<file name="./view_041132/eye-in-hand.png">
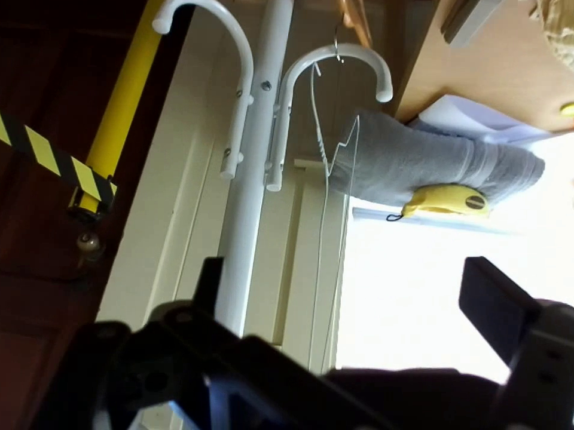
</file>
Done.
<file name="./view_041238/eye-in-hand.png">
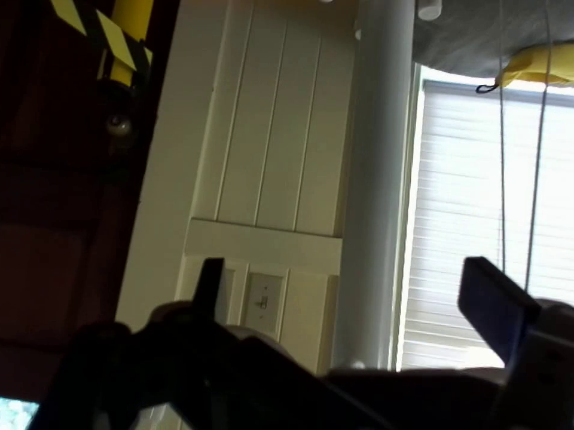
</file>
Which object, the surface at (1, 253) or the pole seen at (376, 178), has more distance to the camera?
The surface at (1, 253).
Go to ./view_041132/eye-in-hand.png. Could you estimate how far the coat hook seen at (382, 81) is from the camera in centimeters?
About 50.7 cm.
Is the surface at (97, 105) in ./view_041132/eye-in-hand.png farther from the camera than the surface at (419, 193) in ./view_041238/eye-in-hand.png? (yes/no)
Yes.
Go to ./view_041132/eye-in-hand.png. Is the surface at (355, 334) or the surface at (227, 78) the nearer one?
The surface at (355, 334).
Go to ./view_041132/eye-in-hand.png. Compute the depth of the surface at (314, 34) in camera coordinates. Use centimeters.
About 141.7 cm.
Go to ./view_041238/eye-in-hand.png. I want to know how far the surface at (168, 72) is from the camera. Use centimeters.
About 96.8 cm.
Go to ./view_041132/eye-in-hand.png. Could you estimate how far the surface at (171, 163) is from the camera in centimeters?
About 118.1 cm.
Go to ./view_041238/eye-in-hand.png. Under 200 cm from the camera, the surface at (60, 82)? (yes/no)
Yes.
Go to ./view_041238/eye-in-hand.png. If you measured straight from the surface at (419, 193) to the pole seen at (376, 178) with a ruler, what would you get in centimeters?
About 67.1 cm.
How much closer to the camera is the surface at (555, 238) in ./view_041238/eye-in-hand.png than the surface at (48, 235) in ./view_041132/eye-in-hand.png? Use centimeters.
19.6 cm.
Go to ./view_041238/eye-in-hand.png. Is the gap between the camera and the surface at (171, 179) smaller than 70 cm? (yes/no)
No.
